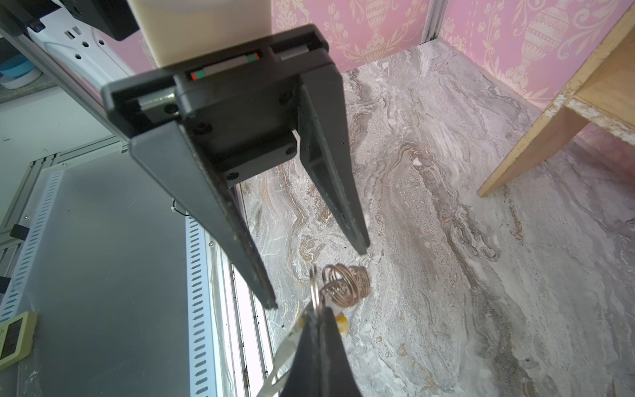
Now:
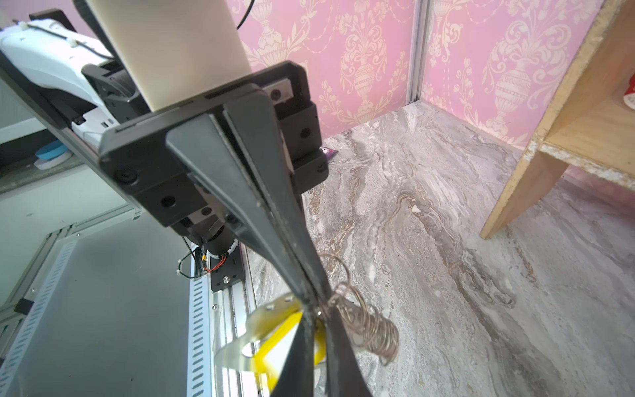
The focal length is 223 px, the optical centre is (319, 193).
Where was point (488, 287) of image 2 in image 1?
[476, 242]
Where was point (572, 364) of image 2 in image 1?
[538, 311]
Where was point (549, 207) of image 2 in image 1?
[552, 170]
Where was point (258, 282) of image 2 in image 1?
[254, 223]
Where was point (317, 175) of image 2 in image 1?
moved
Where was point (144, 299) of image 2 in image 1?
[140, 233]
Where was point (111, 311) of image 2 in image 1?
[109, 242]
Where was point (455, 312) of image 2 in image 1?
[441, 262]
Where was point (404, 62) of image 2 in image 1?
out of view
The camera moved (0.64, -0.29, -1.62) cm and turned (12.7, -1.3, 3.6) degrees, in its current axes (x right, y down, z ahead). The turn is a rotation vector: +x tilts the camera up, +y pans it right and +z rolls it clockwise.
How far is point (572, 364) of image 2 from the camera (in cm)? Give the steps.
Same point in image 1: (538, 311)
Lens distortion: small, but non-square pixels can throw off triangulation
Estimated depth ≈ 30.0 cm
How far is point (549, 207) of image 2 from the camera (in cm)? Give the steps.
Same point in image 1: (552, 170)
Lens distortion: small
With the camera's turn undone = (552, 170) rotated by (-12.7, 1.3, -3.6) degrees = (561, 205)
Disparity in x = 561 - 549 = 12 px
Pixels from centre = 561 - 319 = 242 px
Depth = (focal length · move right - pixels from centre · move ahead) / disparity = (223 · 0.64 - 242 · (-1.62)) / 12 = (142.72 - (-392.04)) / 12 = 534.76 / 12 = 44.6 cm
